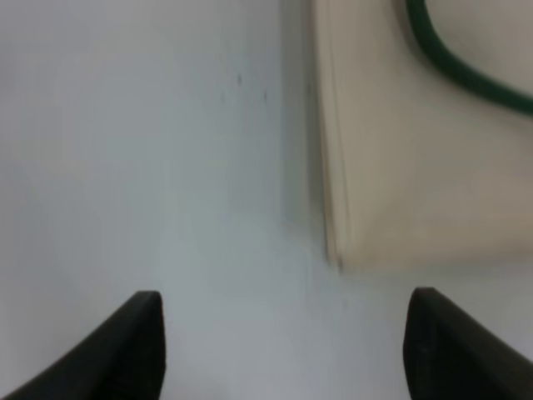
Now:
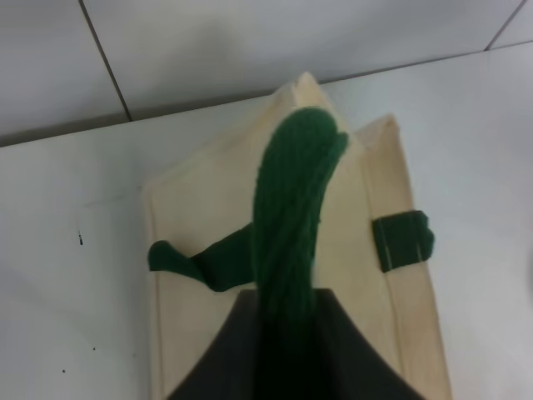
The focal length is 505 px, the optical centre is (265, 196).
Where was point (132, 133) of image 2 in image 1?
out of view
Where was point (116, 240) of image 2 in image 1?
out of view
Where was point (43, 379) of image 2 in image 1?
[215, 12]
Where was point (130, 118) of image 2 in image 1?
out of view
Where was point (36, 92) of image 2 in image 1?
out of view
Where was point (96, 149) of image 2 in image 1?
out of view
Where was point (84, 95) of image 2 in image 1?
out of view
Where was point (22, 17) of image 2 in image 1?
out of view
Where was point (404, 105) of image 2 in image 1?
out of view
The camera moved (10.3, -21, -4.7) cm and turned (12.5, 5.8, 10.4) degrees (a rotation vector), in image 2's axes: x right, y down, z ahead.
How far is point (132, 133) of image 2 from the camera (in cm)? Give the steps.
Match in image 1: out of view, so can't triangulate
Estimated depth ≈ 54.0 cm
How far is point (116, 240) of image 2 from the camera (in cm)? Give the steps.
Match in image 1: out of view, so can't triangulate
Estimated depth ≈ 50.6 cm
